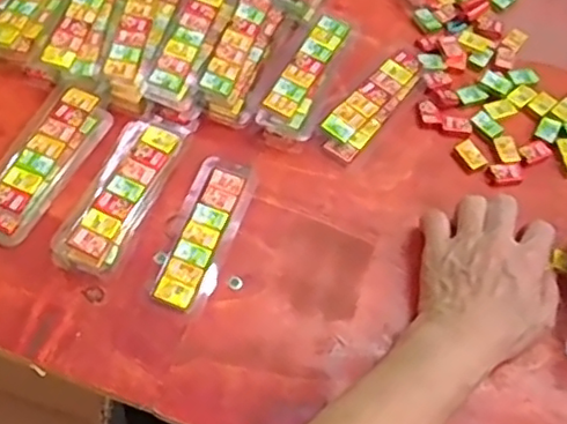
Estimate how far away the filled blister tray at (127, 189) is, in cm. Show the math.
Edge pixels: (168, 124), (73, 269)
Actual size ≈ 13.2 cm
Apparent size = √((168 − 73)² + (269 − 124)²) = 173 px
Focal length ≈ 690 px
Depth = focal length × actual size ÷ apparent size = 690 × 13.2 ÷ 173 = 52.6 cm
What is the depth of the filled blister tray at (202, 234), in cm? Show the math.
Edge pixels: (231, 164), (174, 309)
Actual size ≈ 11.8 cm
Apparent size = √((231 − 174)² + (309 − 164)²) = 156 px
Depth = focal length × actual size ÷ apparent size = 690 × 11.8 ÷ 156 = 52.2 cm
